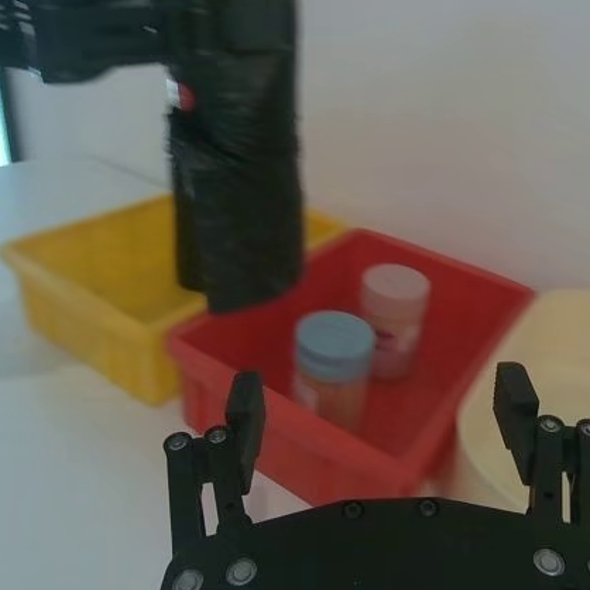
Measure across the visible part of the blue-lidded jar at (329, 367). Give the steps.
True size ≈ 4.5 cm
Edges: (296, 361), (368, 374)
Size in the image = sqrt((368 - 296)^2 + (374 - 361)^2) = 73 px
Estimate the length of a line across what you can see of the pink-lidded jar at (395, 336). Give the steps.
True size ≈ 8.9 cm
Edges: (395, 264), (395, 378)
Size in the image = 378 - 264 = 114 px
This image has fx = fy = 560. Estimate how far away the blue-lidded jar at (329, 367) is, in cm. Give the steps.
Distance from the camera = focal length * true size / size in the image = 560 * 4.5 / 73 = 34.5 cm
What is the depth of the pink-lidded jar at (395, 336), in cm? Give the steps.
Distance from the camera = focal length * true size / size in the image = 560 * 8.9 / 114 = 43.7 cm
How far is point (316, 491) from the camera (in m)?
0.321
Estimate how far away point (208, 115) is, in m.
0.193
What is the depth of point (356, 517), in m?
0.110
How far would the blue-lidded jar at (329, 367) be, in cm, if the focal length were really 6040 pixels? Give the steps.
Distance from the camera = focal length * true size / size in the image = 6040 * 4.5 / 73 = 372.3 cm
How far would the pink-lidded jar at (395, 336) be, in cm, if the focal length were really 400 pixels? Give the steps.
Distance from the camera = focal length * true size / size in the image = 400 * 8.9 / 114 = 31.2 cm
